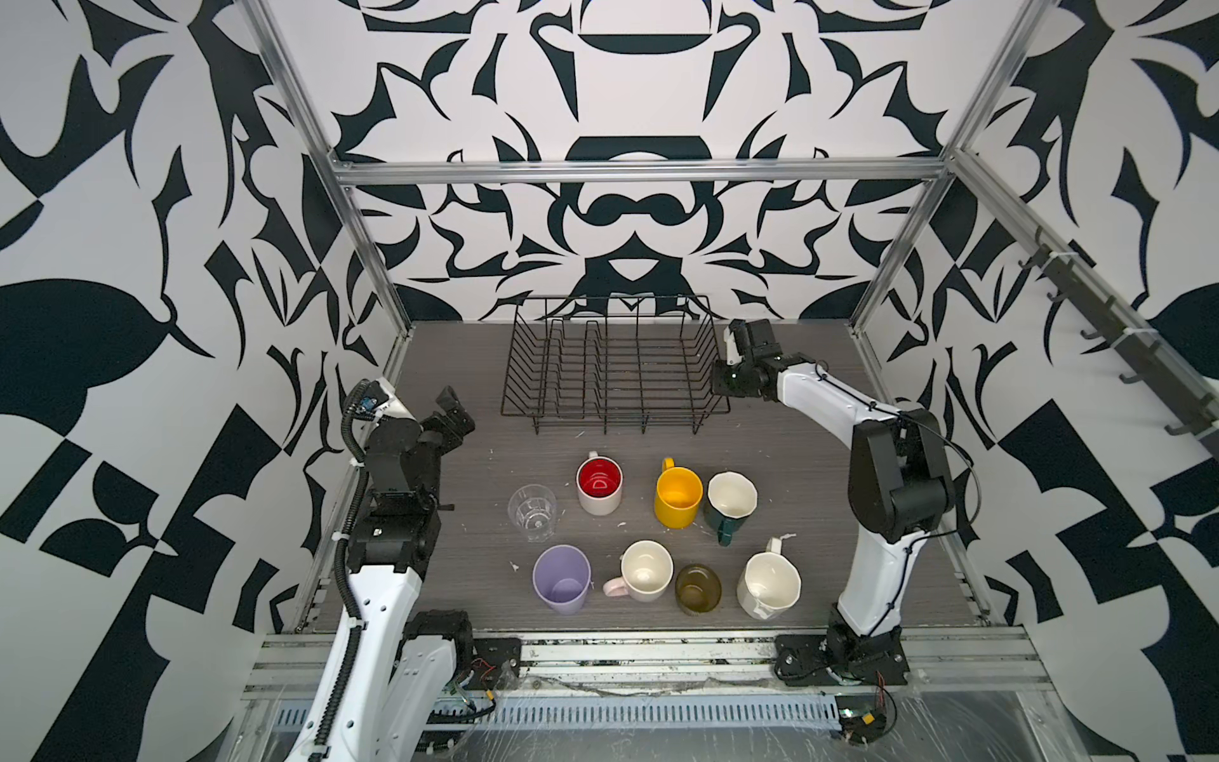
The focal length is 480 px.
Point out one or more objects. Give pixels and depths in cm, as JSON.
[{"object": "clear glass tumbler", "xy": [532, 510], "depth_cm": 91.0}, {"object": "dark green mug white inside", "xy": [733, 494], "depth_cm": 85.4}, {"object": "lavender plastic cup", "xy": [561, 577], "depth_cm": 83.6}, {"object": "olive green glass", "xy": [698, 588], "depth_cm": 82.3}, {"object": "cream mug pink handle", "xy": [646, 567], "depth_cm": 83.8}, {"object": "white slotted cable duct", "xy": [688, 712], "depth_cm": 71.6}]
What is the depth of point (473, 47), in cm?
80.4
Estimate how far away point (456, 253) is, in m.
1.129
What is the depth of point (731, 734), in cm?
69.5
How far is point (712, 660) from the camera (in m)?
0.763
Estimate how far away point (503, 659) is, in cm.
75.1
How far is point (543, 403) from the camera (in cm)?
101.7
